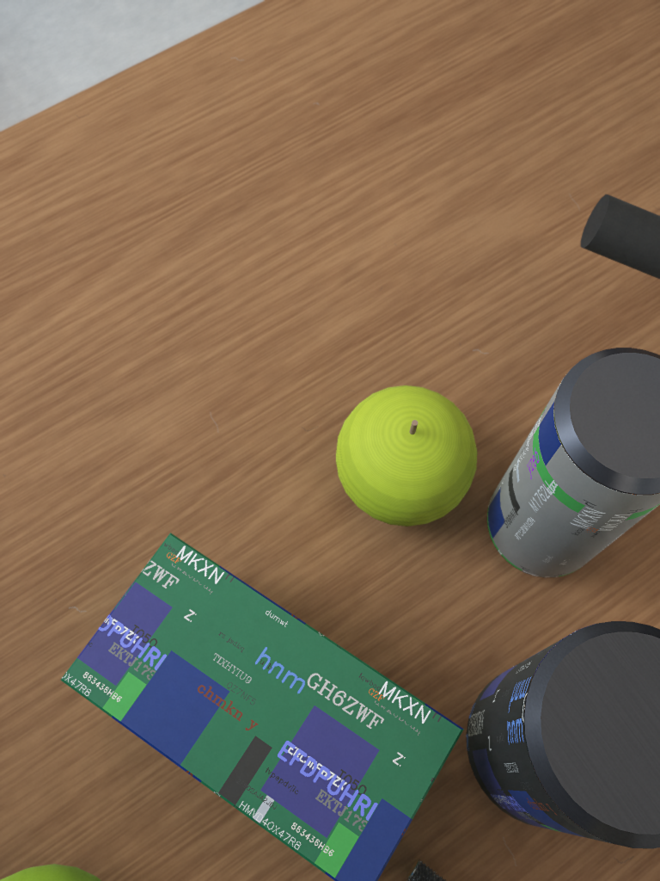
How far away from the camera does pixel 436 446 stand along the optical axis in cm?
36.4

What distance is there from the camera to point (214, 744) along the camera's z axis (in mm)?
306

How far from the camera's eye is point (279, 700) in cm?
31.2

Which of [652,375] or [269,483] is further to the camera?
[269,483]

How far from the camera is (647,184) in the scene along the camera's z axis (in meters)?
0.48

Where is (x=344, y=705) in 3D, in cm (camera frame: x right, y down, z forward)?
(0.5, 9.5, 31.2)

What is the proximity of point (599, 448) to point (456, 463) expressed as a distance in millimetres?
93

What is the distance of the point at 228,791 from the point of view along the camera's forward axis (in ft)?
0.99

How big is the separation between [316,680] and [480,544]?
0.411ft

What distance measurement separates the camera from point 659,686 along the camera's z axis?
266 mm

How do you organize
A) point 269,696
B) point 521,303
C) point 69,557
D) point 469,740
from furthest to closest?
1. point 521,303
2. point 69,557
3. point 469,740
4. point 269,696

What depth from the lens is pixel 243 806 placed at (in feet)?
0.98

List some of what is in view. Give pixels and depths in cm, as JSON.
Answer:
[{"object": "can", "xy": [583, 466], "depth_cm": 28.2}]

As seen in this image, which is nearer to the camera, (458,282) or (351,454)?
(351,454)

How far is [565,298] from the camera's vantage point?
1.494 ft

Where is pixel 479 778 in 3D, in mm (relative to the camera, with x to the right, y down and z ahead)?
(61, 138, 355)

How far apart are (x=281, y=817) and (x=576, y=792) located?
102 mm

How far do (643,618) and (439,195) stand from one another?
0.804ft
